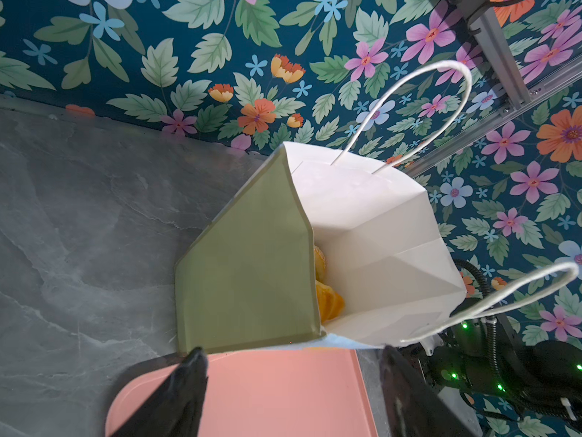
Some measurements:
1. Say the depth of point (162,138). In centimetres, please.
41.6 centimetres, roughly.
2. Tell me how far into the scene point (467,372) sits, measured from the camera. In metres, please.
Approximately 0.352 metres.
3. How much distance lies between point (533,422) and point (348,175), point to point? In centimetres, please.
84.2 centimetres
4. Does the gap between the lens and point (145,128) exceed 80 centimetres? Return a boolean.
False
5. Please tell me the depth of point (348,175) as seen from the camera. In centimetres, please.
Close to 22.9 centimetres.
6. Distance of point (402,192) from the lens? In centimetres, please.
Looks like 27.8 centimetres.
